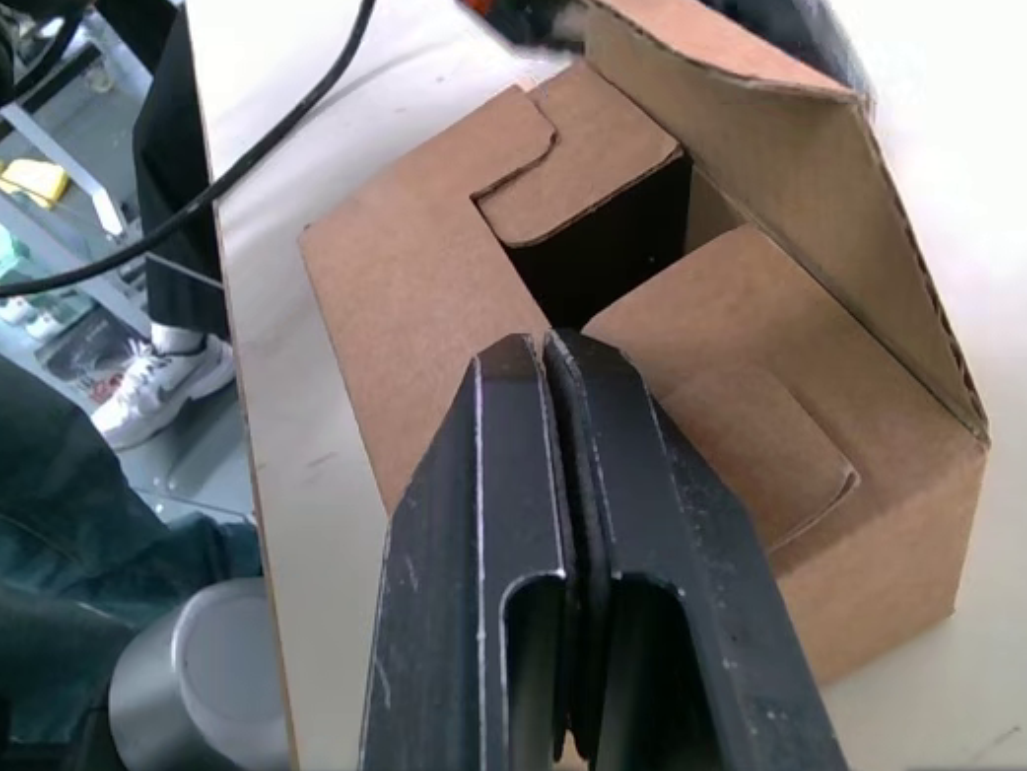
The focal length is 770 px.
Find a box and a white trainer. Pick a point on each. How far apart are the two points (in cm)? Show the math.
Box: at (684, 202), depth ~ 13.8 cm
White trainer: at (158, 383), depth ~ 127.4 cm
Gap across the image ~ 57.6 cm
Depth gap = 127.4 - 13.8 = 113.6 cm
Straight-line distance = sqrt(gap across the image**2 + depth gap**2) = sqrt(57.6**2 + 113.6**2) = 127.4 cm
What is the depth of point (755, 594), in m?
0.059
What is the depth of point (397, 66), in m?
0.315
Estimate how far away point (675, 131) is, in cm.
13.1
